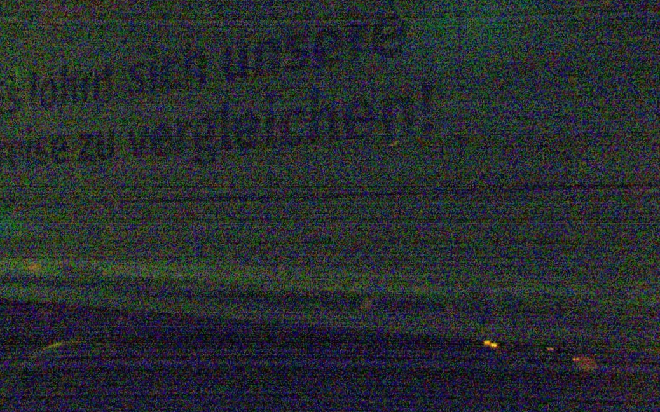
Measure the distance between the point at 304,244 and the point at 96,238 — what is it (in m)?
0.81

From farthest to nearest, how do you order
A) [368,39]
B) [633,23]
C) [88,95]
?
[88,95] > [368,39] > [633,23]

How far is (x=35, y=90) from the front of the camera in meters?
2.03

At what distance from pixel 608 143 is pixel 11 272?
1.85 m

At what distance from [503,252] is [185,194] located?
945 mm

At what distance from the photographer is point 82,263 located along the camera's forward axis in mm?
1976

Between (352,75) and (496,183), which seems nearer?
(496,183)

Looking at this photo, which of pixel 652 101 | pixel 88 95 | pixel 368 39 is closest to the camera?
pixel 652 101

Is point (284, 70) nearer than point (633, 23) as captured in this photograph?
No

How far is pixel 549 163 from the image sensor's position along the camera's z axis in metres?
1.41

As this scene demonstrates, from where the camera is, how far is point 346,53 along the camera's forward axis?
157 centimetres

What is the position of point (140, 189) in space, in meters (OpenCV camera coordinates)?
(-0.62, -0.05, 1.97)

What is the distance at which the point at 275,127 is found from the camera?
1.65 m

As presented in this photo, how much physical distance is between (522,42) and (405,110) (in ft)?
0.92

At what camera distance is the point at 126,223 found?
6.46 feet

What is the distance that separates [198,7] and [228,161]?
0.48m

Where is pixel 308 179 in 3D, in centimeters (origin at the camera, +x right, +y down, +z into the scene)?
(-6, -7, 165)

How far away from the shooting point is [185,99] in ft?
6.05

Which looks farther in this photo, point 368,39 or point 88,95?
point 88,95

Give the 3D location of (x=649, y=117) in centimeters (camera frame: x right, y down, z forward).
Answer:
(62, -17, 134)

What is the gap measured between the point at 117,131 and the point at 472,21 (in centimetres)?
117

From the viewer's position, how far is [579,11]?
136 cm

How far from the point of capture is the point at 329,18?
5.30ft
